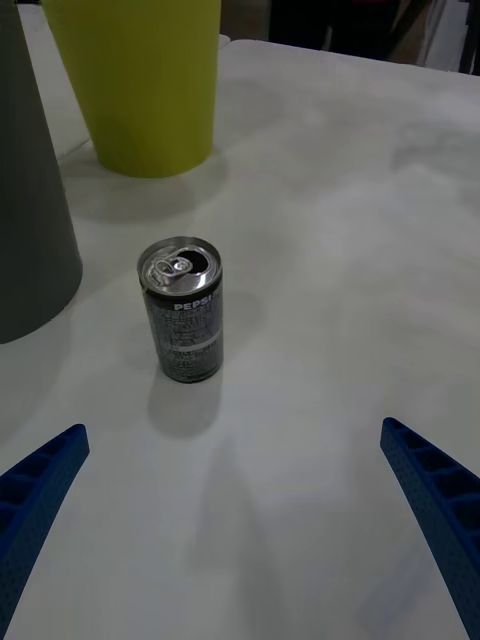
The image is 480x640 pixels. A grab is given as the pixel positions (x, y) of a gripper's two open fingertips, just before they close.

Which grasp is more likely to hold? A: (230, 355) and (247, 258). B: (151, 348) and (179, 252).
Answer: B

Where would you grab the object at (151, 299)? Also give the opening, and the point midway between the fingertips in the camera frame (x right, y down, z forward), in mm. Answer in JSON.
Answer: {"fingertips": [[127, 303], [238, 290]], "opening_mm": 75, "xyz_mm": [-37, -17, 265]}

